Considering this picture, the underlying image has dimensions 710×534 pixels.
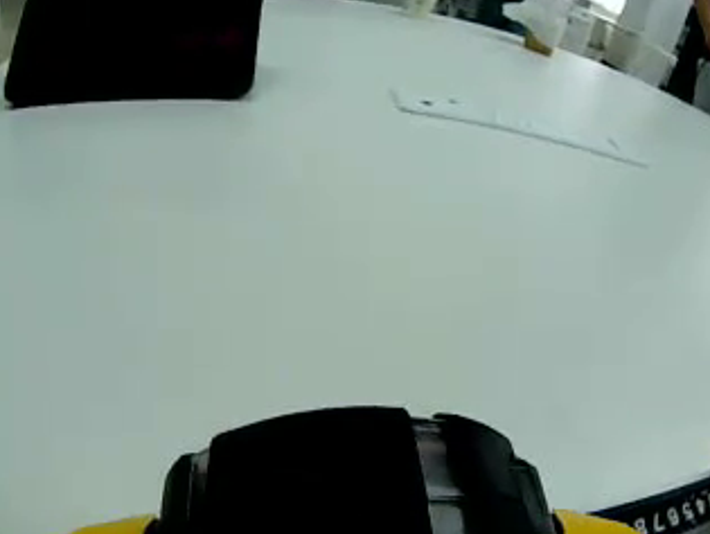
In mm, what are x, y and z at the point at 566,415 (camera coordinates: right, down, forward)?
(97, 67, 196)

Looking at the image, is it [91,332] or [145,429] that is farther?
[91,332]

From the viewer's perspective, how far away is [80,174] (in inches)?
11.05

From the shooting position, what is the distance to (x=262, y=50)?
1.705 feet

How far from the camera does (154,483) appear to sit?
147mm

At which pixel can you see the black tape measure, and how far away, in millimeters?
(327, 490), 70 millimeters

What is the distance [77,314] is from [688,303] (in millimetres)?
384

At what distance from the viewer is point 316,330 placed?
0.699 feet

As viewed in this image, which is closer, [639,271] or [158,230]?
[158,230]

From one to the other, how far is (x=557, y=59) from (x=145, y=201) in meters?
0.92

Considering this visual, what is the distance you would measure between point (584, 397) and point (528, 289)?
7.5cm

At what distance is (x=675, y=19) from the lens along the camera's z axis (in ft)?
13.73

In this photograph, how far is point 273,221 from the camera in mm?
267

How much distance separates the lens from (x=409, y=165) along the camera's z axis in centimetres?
34.5

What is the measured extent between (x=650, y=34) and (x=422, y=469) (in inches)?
249.36

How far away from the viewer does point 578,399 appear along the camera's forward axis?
204mm

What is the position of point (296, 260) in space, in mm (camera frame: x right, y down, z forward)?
(-30, -4, 247)

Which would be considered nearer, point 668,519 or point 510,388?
point 668,519
